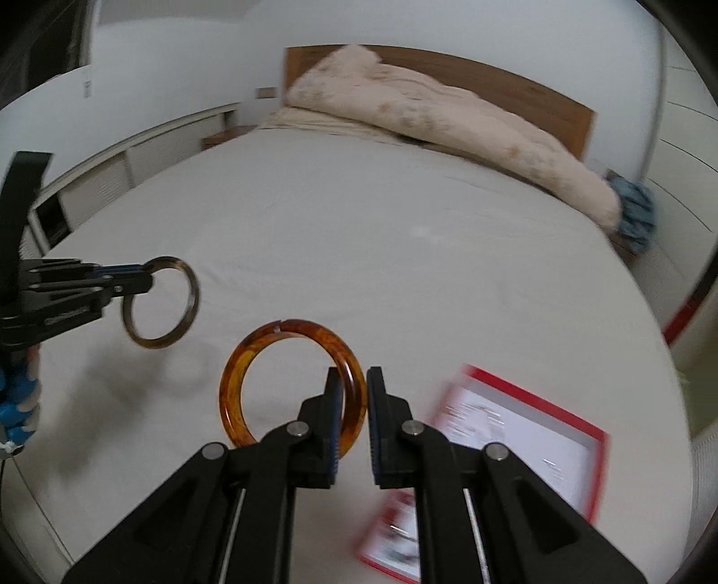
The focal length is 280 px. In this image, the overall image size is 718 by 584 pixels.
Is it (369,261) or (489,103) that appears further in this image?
(489,103)

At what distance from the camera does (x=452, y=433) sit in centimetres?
22.9

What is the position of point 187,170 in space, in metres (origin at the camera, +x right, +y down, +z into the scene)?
(-0.566, -0.450, 0.731)

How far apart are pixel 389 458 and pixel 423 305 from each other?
0.980 feet

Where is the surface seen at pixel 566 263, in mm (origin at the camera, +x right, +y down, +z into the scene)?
(489, -91, 496)

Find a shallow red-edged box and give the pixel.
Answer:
(597, 443)

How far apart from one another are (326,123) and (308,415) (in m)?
1.32

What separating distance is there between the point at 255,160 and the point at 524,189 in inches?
38.12

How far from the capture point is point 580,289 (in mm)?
432

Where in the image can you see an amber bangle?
(269, 342)

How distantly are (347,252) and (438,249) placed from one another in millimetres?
160

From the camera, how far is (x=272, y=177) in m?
0.65

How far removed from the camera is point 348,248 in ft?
1.41

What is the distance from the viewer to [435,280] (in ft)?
1.29

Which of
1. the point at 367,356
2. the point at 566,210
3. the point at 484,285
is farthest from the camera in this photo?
the point at 566,210

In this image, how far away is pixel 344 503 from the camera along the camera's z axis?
0.602 ft

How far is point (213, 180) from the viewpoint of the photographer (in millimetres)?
641

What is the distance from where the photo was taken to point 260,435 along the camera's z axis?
0.22 m

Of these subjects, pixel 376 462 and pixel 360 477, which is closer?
pixel 376 462
